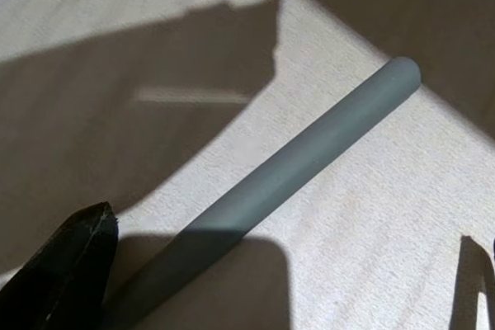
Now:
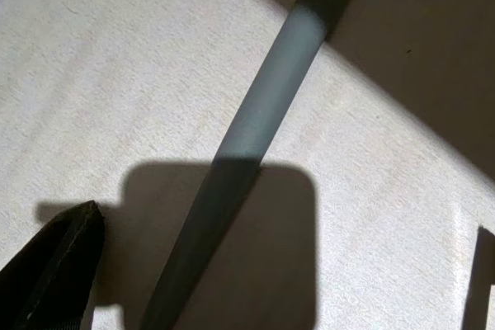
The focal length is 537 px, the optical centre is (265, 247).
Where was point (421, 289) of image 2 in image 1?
out of view
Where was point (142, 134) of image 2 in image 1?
[381, 260]
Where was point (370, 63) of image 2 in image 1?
out of view
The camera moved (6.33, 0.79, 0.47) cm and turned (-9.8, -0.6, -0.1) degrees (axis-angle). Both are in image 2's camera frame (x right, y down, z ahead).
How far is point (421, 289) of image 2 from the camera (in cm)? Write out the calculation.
In image 1: out of view, so can't triangulate
Depth ≈ 14.2 cm
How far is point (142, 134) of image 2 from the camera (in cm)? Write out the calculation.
In image 1: (381, 260)
Lens distortion: small
Without the rotation = (381, 260) rotated by (9.8, 0.6, 0.1) degrees = (388, 168)
Disparity in x = 388 − 142 = 246 px
Pixels from centre = 388 − 265 = 123 px
Depth = (focal length × move right − pixels from centre × move ahead) / disparity = (537 × 6.33 − 123 × 0.47) / 246 = (3399.21 − 57.81) / 246 = 3341.4 / 246 = 13.6 cm
